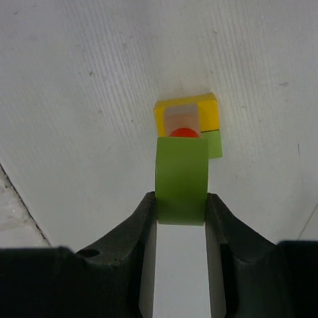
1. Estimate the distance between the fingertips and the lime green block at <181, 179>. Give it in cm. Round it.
about 2 cm
